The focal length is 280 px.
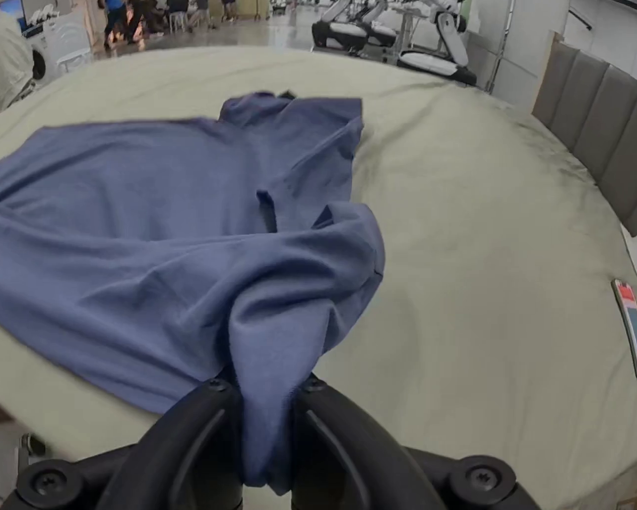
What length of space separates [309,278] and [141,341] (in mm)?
97

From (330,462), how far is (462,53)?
2.910 metres

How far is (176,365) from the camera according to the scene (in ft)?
0.403

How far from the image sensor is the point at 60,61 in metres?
1.187

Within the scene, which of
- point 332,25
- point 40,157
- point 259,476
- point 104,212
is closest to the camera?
point 259,476

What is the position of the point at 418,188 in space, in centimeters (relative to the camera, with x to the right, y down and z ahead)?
(12.4, -7.9, 33.0)

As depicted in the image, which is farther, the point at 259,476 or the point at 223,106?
the point at 223,106

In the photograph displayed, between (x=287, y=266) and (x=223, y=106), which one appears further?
(x=223, y=106)

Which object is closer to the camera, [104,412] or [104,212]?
[104,412]

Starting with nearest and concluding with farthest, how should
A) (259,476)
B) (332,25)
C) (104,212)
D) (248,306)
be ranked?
(259,476) < (248,306) < (104,212) < (332,25)

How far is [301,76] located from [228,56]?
0.333m

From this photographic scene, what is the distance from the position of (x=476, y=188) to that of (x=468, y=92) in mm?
701

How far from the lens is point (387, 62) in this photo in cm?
295.9

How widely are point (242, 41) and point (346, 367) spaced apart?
4813 mm

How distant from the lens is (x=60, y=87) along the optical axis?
554 millimetres

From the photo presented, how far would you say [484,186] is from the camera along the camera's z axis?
369 mm

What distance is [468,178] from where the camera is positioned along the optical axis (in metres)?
0.373

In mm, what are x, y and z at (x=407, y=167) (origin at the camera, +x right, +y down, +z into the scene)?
(121, -114, 358)

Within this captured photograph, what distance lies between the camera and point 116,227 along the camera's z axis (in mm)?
185

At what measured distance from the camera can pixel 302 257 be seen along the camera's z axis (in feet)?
0.415

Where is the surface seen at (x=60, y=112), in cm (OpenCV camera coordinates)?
(-57.5, -33.6, 40.1)

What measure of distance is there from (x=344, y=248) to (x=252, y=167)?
15.6 cm

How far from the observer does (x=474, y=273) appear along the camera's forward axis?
259 mm
